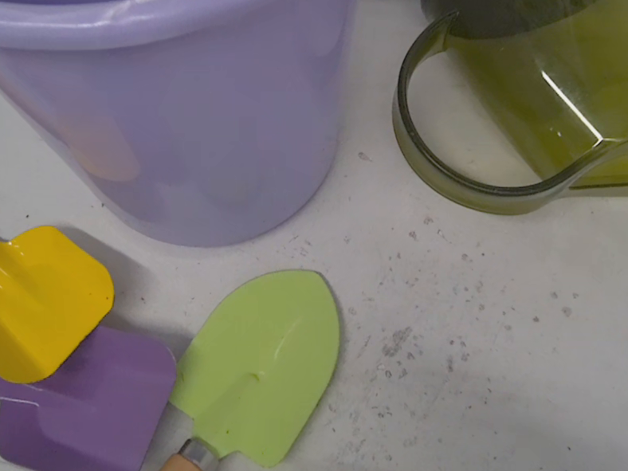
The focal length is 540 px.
Question: With x increasing rightward, is the step dx from the bucket at (179, 89) to the image centre positive?
Answer: yes

Question: Where, left or right, would the bucket at (179, 89) be in a top-bottom flipped copy of the picture?
Answer: left

